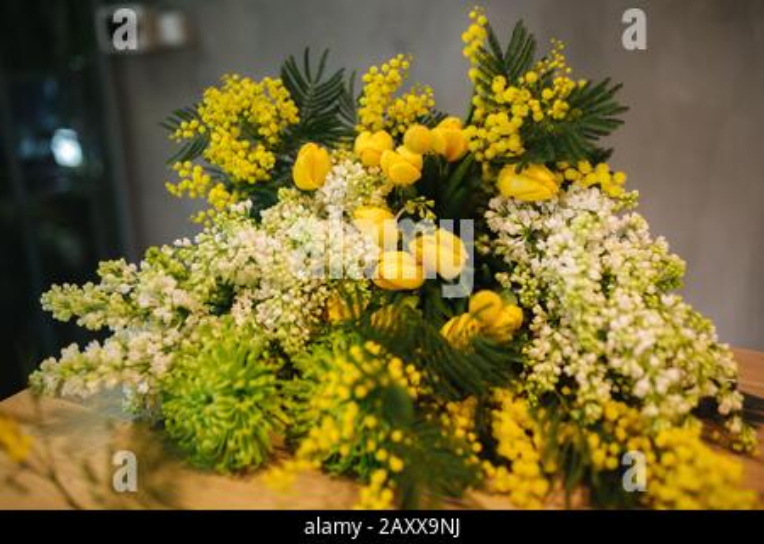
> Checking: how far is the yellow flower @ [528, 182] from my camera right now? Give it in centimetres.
72.2 centimetres
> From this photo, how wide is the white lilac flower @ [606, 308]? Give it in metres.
0.147 metres
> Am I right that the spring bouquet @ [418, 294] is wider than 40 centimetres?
yes
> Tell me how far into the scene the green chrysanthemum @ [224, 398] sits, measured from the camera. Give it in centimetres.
65.0 centimetres
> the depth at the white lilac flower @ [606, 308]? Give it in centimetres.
67.0 centimetres
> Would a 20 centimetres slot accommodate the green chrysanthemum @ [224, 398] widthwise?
yes
